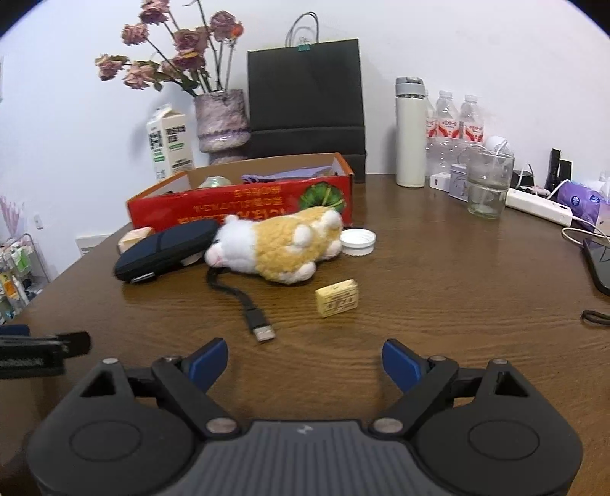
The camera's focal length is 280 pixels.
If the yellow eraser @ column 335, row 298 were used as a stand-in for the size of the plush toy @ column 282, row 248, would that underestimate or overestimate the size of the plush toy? underestimate
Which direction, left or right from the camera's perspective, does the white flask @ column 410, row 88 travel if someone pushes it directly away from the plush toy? right
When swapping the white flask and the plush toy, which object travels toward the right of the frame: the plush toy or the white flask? the plush toy
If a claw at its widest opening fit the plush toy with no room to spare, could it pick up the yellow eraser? yes
